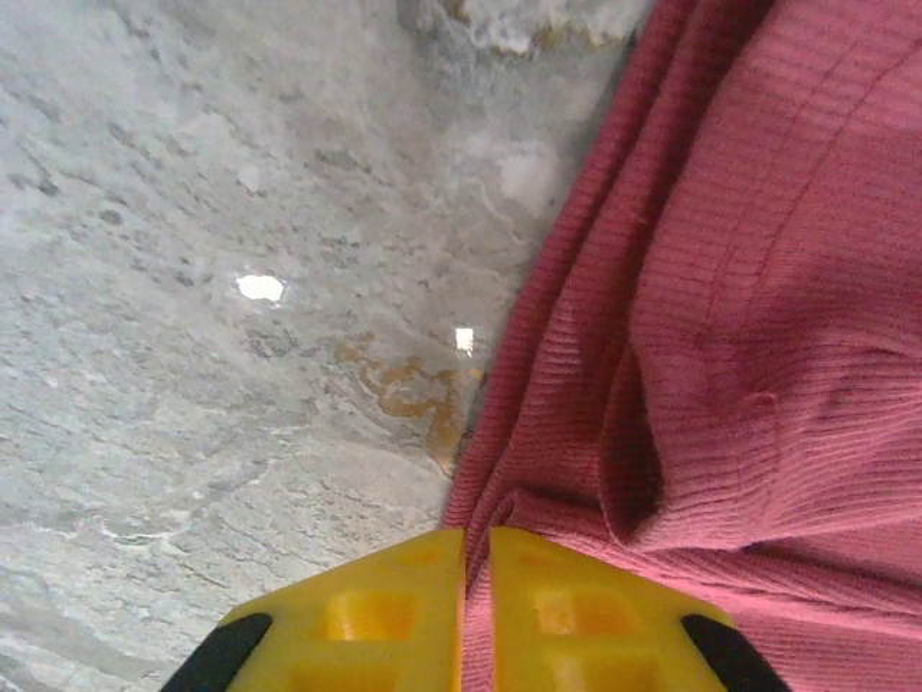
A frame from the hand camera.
What horizontal-and-vertical displacement aligns the gripper with the red cloth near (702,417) (centimeters)? Return JSON. Positive means right and up.
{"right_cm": 3, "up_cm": 3}
Give me the range from the camera to the red cloth. (in centimeters) Return JSON.
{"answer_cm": 8}
